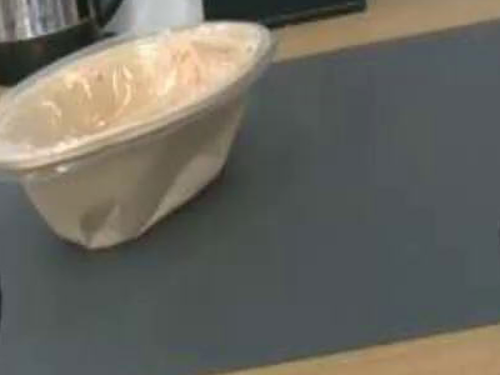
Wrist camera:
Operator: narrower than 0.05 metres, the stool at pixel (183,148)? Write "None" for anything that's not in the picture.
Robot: None
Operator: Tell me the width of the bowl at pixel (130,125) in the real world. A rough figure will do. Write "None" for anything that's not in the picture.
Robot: It measures about 0.12 metres.
